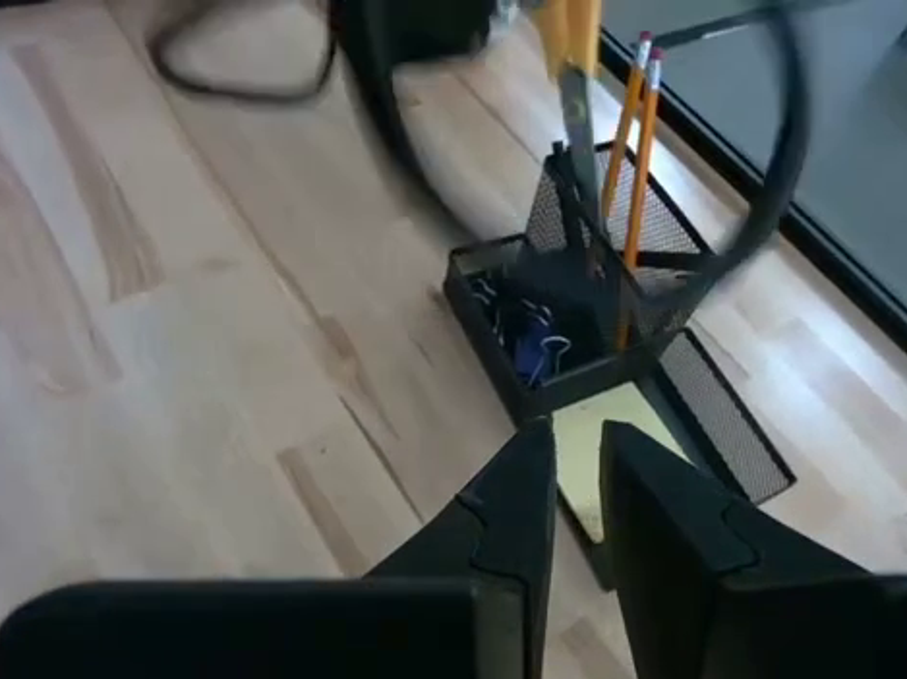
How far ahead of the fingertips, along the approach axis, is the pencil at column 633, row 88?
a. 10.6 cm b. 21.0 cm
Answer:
b
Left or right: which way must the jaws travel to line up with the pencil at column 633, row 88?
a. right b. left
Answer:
a
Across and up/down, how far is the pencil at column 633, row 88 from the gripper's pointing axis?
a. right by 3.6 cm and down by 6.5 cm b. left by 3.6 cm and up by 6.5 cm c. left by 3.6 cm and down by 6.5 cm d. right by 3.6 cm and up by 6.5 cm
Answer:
d
